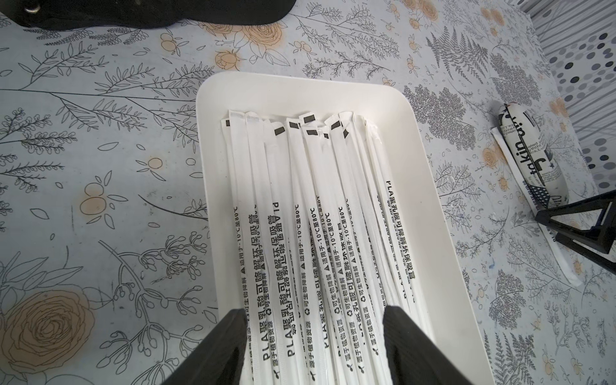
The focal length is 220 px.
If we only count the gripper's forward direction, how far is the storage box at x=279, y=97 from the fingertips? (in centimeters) 12.5 cm
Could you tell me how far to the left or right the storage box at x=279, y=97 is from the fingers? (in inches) 1.0 in left
